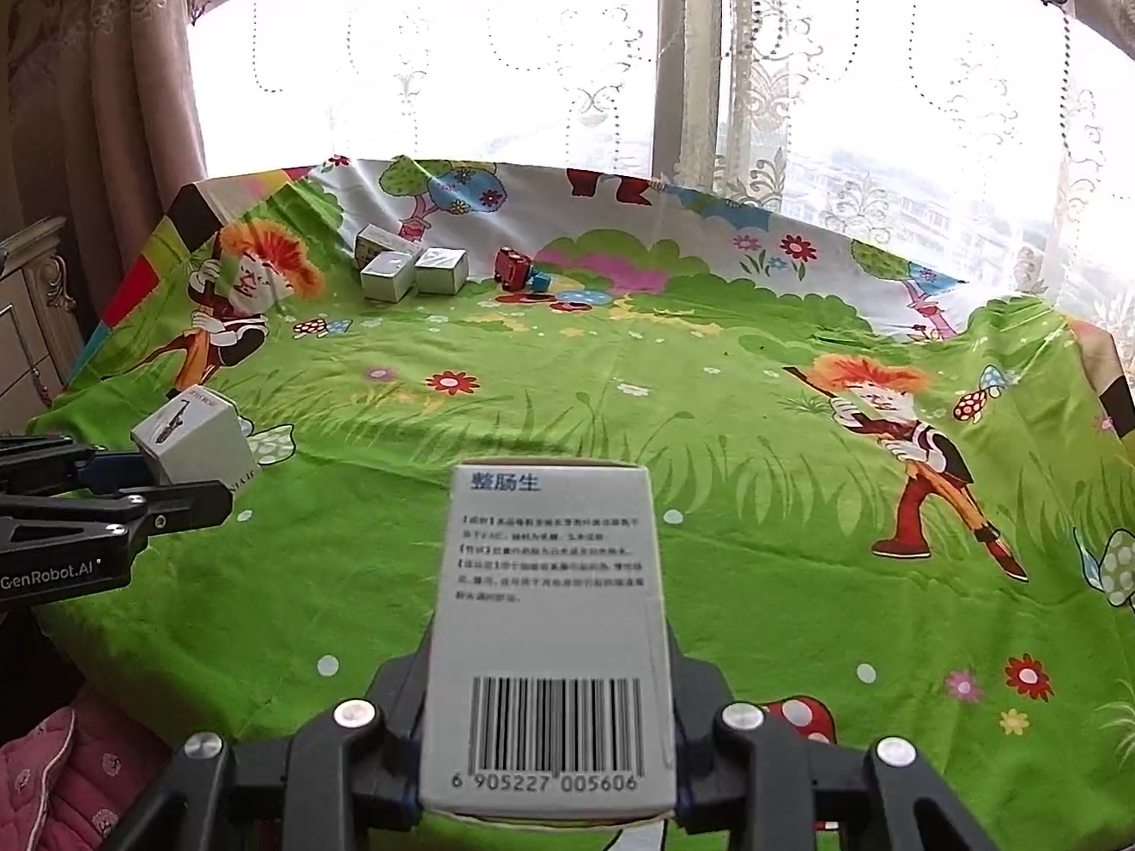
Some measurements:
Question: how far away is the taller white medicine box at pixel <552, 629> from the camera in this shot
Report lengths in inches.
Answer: 3.3

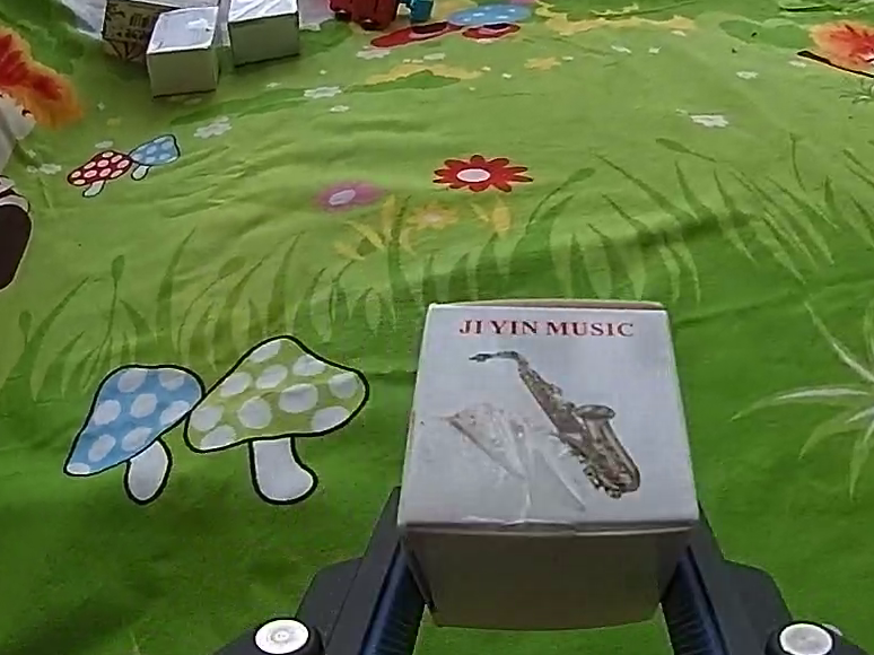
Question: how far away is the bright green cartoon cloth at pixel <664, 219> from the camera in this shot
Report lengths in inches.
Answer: 10.8

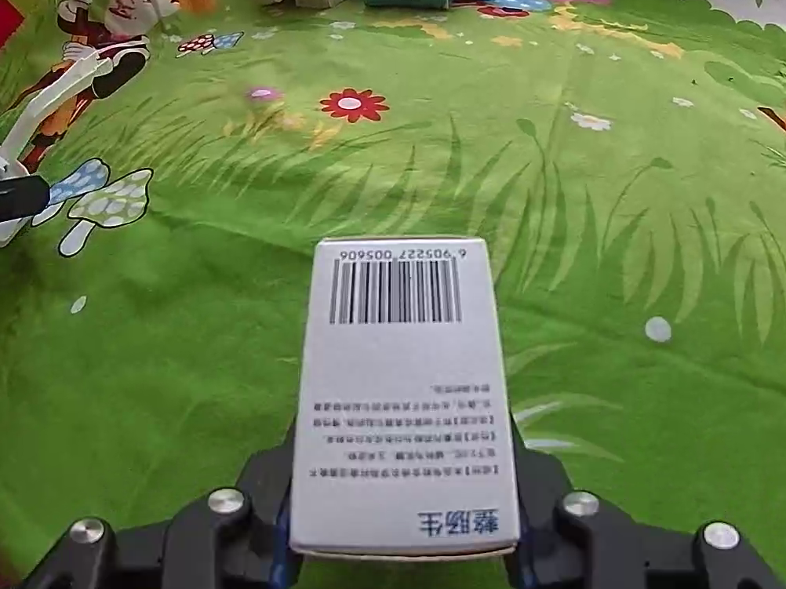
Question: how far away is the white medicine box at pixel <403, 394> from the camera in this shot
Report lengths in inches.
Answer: 3.5

